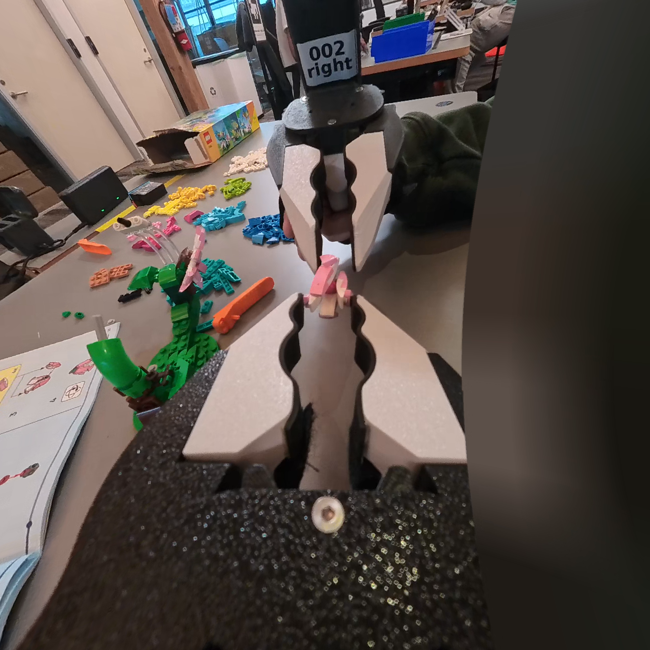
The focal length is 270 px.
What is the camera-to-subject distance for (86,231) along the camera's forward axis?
1.589 ft

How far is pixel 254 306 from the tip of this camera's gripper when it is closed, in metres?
0.134

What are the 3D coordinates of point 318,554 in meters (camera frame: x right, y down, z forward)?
(-0.001, 0.038, 0.045)

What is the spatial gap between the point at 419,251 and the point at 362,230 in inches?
5.82

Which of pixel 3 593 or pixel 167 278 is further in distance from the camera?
pixel 167 278

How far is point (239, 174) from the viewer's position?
53.5 centimetres

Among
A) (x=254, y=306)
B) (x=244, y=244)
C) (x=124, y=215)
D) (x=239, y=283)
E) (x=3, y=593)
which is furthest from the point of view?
(x=124, y=215)

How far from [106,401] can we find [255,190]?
15.10 inches

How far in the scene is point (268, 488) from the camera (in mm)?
57

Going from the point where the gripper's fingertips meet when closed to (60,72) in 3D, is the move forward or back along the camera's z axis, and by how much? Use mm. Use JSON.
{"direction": "forward", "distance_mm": 2827}

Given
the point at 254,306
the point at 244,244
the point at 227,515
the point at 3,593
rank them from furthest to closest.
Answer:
the point at 244,244
the point at 254,306
the point at 3,593
the point at 227,515

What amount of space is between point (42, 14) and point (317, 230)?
16.492ft

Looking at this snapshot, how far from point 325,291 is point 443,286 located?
0.452ft

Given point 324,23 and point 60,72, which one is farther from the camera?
point 60,72

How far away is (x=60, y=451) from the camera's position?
0.190 meters

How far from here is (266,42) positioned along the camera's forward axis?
64.04 inches

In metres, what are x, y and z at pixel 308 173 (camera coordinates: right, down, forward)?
(-0.010, -0.096, 0.173)

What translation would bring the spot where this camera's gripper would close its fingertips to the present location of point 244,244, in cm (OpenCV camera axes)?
(-10.4, -8.8, 19.7)

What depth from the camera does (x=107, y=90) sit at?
332.9 centimetres

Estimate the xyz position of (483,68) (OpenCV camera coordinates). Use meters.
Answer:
(1.723, -2.790, 2.963)

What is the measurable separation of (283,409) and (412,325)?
0.535 feet

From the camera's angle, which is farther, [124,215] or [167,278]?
[124,215]

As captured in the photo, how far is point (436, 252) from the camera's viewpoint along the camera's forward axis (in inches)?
10.54

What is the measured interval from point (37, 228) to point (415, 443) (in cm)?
64.9

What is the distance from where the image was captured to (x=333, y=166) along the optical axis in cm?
20.7

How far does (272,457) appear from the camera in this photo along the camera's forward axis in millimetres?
70

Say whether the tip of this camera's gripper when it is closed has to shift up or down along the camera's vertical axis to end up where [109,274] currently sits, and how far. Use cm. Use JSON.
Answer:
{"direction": "up", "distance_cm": 5.1}
